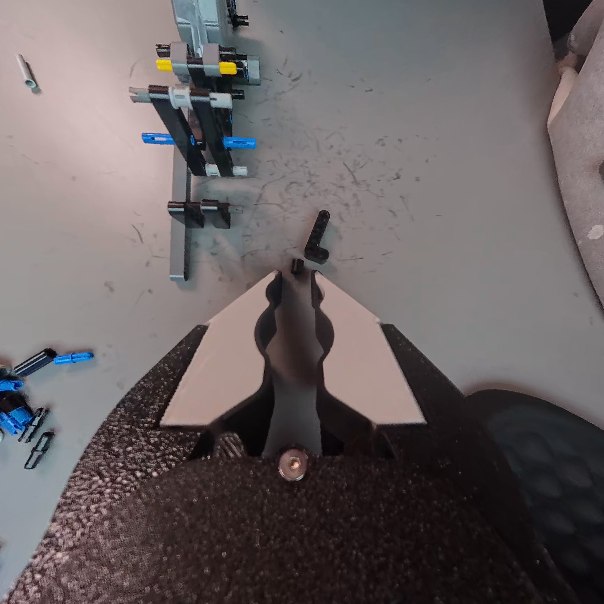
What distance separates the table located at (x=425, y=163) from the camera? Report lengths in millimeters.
177 millimeters.
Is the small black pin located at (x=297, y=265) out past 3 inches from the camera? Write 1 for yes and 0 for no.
1
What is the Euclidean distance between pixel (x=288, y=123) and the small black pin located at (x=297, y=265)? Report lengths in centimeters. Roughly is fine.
11 centimeters.
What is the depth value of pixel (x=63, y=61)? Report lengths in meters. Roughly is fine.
0.17 meters.
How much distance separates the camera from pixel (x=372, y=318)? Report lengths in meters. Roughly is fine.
0.10 meters.
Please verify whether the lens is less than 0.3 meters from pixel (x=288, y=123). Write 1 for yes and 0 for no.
1
